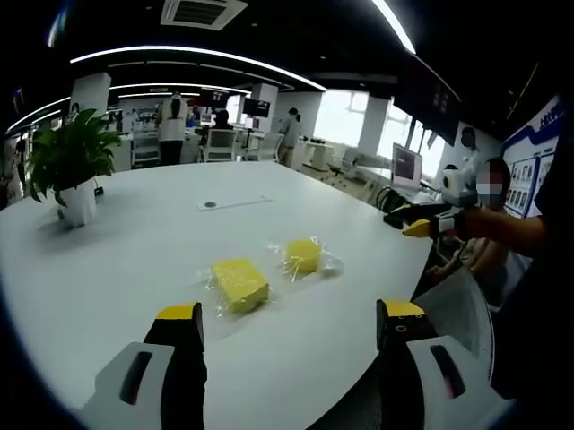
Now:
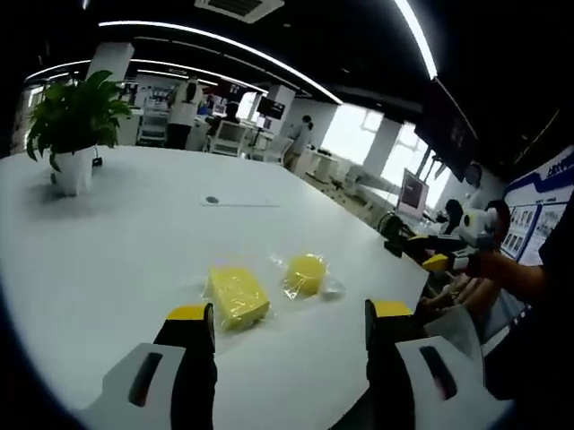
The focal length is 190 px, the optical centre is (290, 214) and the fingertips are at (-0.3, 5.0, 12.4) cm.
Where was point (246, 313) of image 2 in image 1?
[247, 295]
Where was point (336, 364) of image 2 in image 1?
[340, 336]
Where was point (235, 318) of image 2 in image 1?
[239, 301]
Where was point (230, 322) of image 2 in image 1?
[234, 306]
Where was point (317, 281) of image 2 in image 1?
[315, 261]
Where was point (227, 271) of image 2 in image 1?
[227, 263]
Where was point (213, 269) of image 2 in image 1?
[215, 263]
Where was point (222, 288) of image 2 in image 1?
[225, 277]
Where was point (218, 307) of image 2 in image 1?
[221, 293]
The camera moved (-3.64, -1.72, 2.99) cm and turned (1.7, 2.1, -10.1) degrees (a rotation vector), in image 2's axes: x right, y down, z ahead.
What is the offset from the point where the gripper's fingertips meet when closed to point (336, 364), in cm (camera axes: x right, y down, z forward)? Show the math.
In image 1: (340, 336)
Lens distortion: too large to triangulate
Depth by eye ≈ 22.4 cm
Right of the camera ≈ 7.3 cm
Down from the camera ≈ 23.5 cm
Offset = (right, down, depth) - fingertips = (7.3, 23.5, 22.4) - (-0.3, 5.0, 12.4) = (7.6, 18.5, 10.0) cm
Between the fingers? no
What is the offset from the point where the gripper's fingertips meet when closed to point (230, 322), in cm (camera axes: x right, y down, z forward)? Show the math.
In image 1: (234, 306)
Lens distortion: large, but it has little effect on this depth
Corrected for the turn = (234, 306) rotated by (-1.7, -2.1, 10.1) degrees = (209, 302)
Shift in x = 209 - 230 = -21 px
Pixels from centre = 209 - 290 = -81 px
Depth = (focal length · move right - pixels from centre · move ahead) / shift = (190 · (-3.64) - (-81) · 2.99) / (-21) = (-691.6 - (-242.19)) / (-21) = -449.41 / (-21) = 21.4 cm
Right of the camera ≈ -7.9 cm
Down from the camera ≈ 14.4 cm
Offset = (right, down, depth) - fingertips = (-7.9, 14.4, 21.4) - (-0.3, 5.0, 12.4) = (-7.6, 9.4, 9.0) cm
Between the fingers? no
